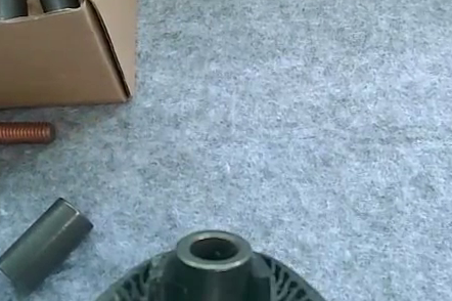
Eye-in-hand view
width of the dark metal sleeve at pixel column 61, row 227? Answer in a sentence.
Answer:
The dark metal sleeve at pixel column 61, row 227 is roughly 1.8cm across.
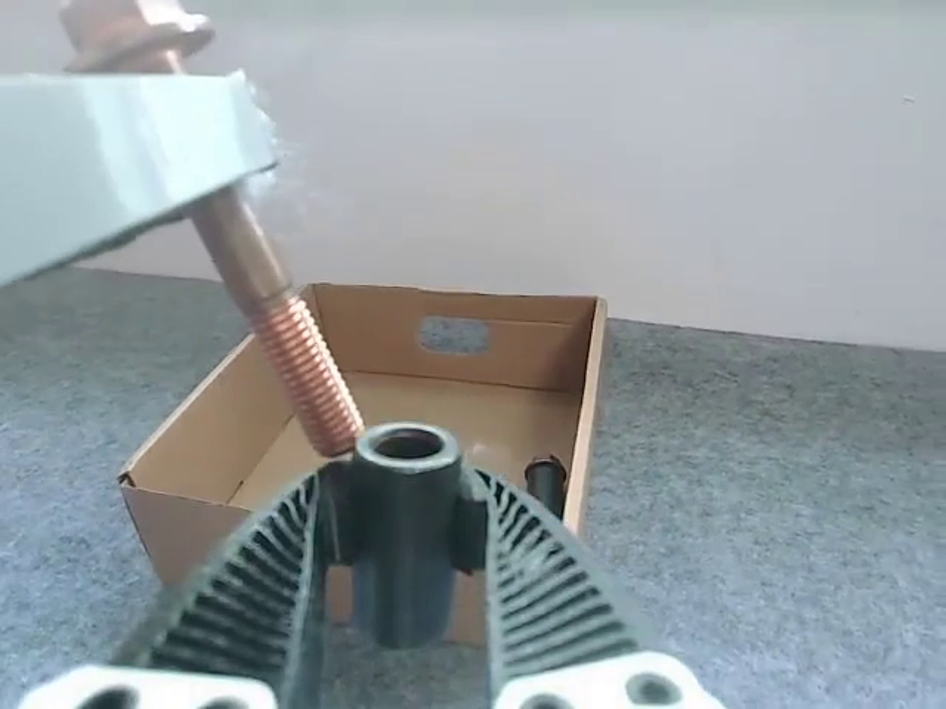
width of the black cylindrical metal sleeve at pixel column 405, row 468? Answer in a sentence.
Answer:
The black cylindrical metal sleeve at pixel column 405, row 468 is roughly 1.5cm across.
